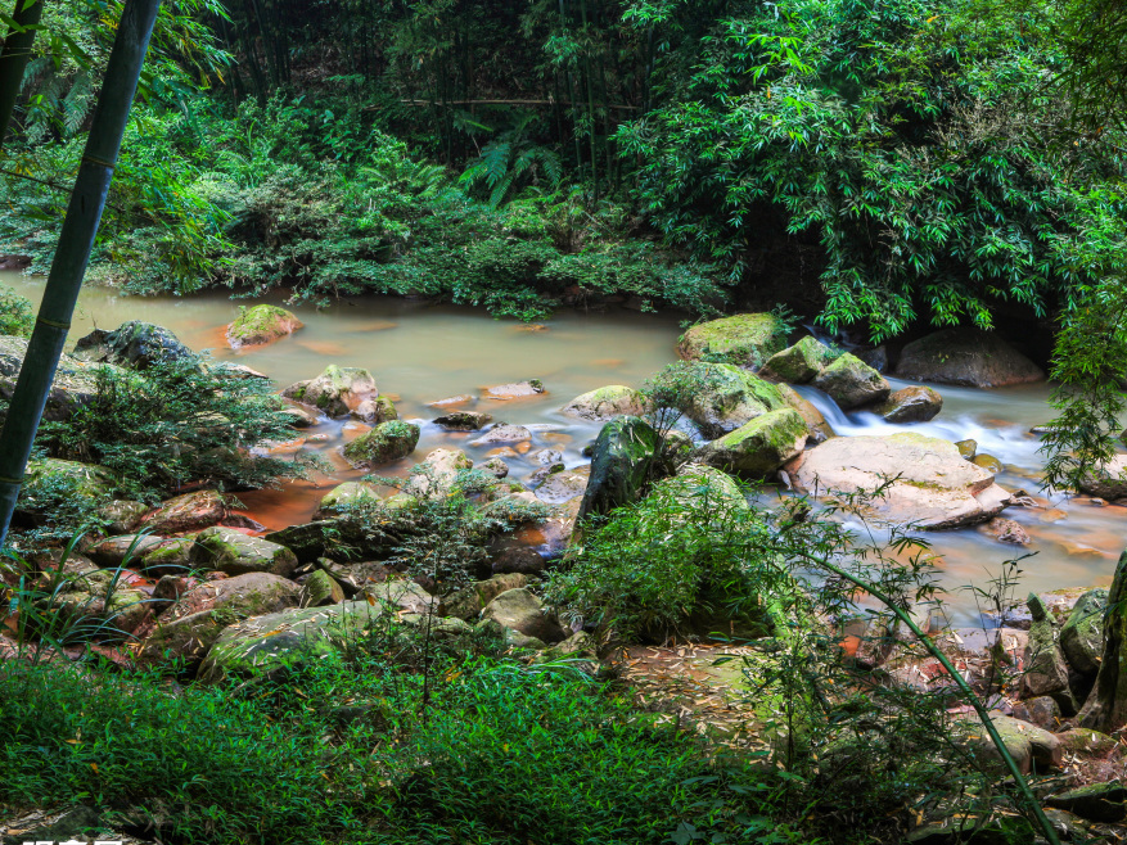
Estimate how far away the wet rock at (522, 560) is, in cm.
517.2
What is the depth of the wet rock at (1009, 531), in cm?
609.0
